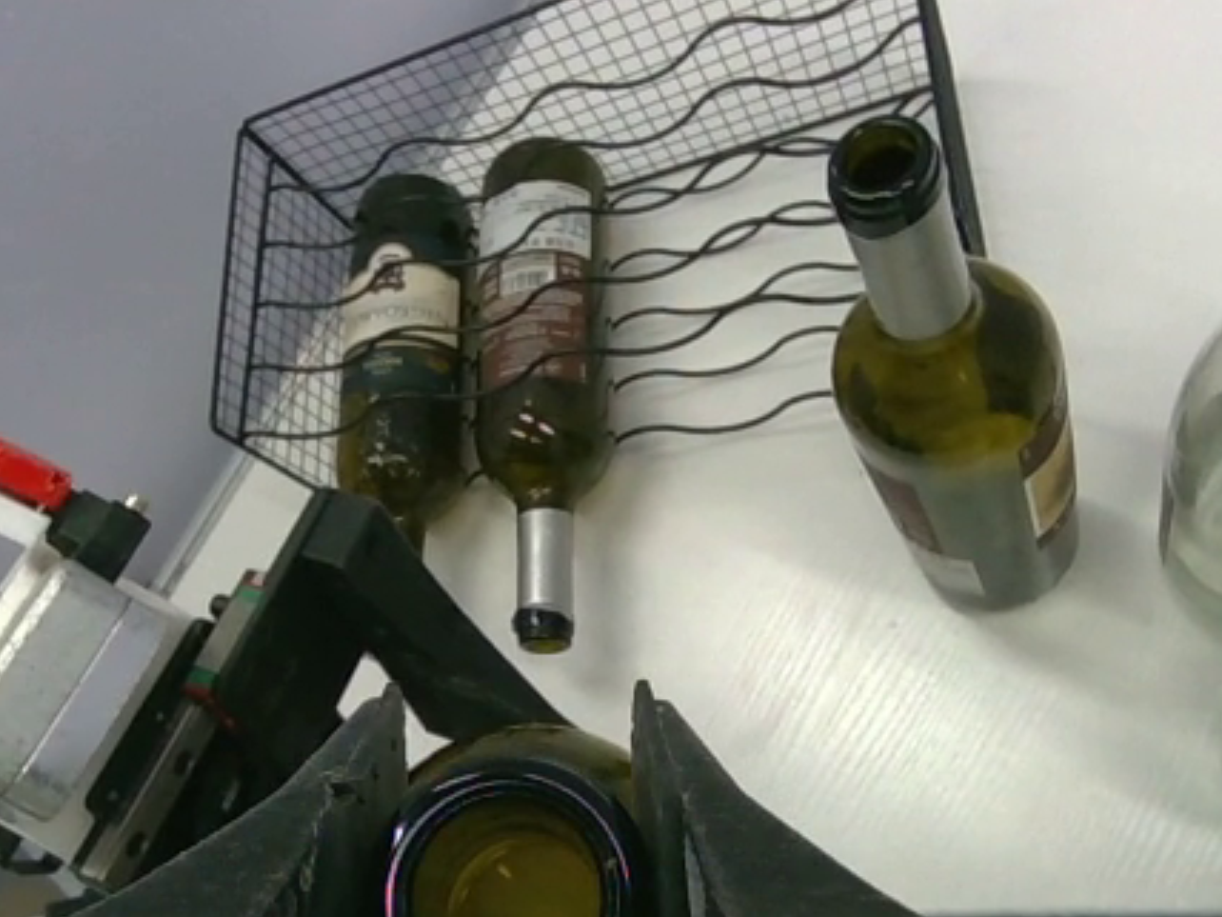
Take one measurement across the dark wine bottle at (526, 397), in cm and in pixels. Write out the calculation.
Actual span ≈ 6.6 cm
Endpoints: (478, 397), (606, 397)
Apparent span = 606 - 478 = 128 px
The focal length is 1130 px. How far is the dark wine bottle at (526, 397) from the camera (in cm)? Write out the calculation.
Depth = focal length × actual span / apparent span = 1130 × 6.6 / 128 = 58.3 cm
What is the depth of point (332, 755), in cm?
12.3
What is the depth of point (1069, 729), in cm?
48.9
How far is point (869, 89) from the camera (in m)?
0.637
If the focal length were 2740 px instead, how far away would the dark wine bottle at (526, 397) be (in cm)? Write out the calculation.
Depth = focal length × actual span / apparent span = 2740 × 6.6 / 128 = 141.3 cm
